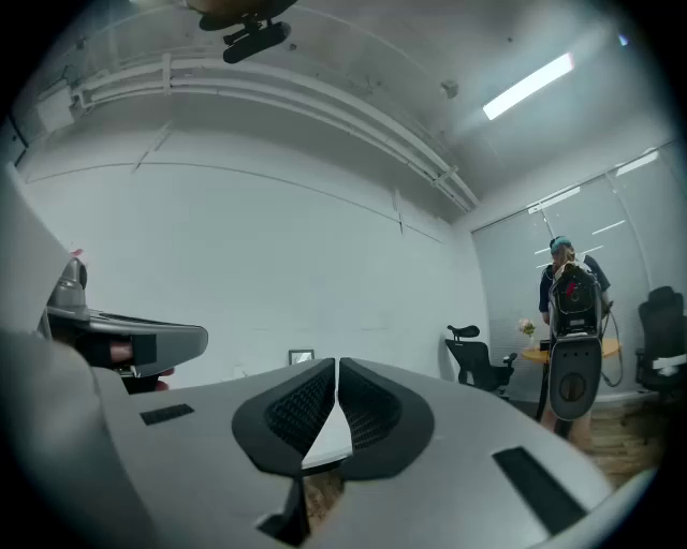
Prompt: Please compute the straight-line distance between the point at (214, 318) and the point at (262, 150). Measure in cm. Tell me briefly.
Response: They're about 136.3 cm apart.

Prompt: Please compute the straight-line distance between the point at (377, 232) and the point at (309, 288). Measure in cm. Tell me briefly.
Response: They're about 86.1 cm apart.

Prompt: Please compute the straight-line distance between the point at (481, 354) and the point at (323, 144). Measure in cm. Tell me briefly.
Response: They're about 269.0 cm apart.

